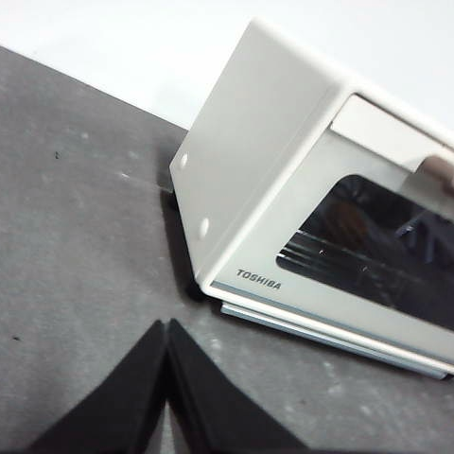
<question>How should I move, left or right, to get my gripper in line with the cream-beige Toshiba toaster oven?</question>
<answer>Measured against the claw, the cream-beige Toshiba toaster oven lies right.</answer>
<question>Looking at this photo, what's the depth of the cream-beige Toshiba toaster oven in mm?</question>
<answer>Looking through the camera, the cream-beige Toshiba toaster oven is about 289 millimeters away.</answer>
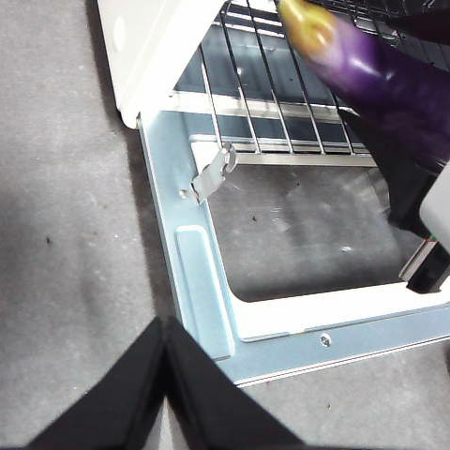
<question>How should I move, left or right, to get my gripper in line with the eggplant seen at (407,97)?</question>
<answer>Measured against the claw, the eggplant seen at (407,97) lies right.</answer>
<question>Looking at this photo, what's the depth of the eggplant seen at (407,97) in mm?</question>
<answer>Looking through the camera, the eggplant seen at (407,97) is about 220 millimeters away.</answer>
